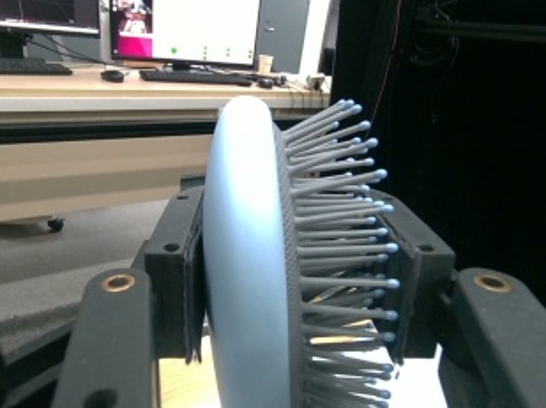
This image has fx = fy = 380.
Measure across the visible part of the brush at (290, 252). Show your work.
True size ≈ 4.2 cm
Edge pixels: (205, 252), (389, 252)
Size in pixels = 389 - 205 = 184 px
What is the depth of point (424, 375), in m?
0.436
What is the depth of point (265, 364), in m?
0.074
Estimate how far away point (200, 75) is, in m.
1.562
